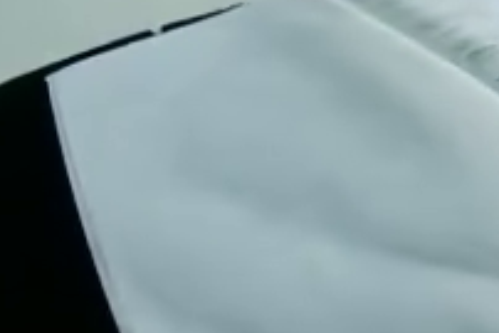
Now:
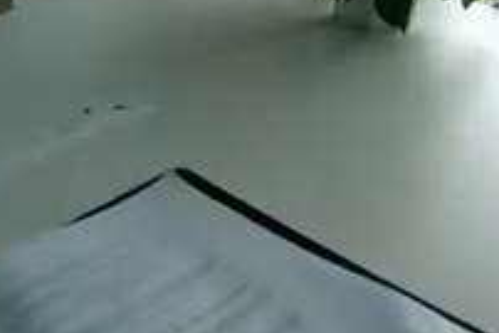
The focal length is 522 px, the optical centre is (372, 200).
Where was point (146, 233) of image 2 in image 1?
out of view
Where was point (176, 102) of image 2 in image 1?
out of view
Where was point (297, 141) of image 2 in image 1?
out of view
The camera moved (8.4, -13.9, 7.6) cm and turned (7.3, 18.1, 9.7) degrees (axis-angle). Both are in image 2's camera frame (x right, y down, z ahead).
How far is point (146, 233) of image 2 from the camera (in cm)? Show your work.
Same point in image 1: out of view, so can't triangulate
Depth ≈ 31.3 cm
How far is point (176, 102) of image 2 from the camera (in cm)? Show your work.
Same point in image 1: out of view, so can't triangulate
Depth ≈ 49.5 cm
